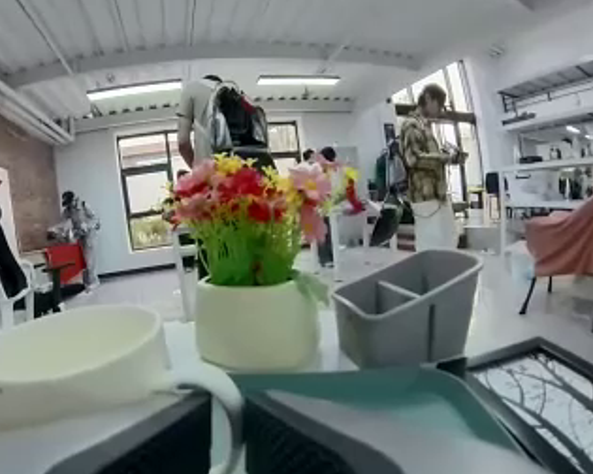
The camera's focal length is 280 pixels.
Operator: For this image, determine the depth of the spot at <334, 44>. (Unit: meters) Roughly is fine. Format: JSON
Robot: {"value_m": 3.6}
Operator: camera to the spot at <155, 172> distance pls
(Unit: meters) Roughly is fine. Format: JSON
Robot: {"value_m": 4.4}
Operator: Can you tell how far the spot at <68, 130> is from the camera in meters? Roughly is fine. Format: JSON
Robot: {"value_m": 3.6}
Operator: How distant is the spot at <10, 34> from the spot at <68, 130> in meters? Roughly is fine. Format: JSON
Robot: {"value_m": 2.4}
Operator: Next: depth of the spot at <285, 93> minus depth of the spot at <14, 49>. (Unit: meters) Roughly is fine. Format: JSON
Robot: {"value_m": 3.2}
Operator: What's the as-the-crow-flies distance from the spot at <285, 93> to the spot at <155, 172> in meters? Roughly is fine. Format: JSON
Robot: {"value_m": 2.7}
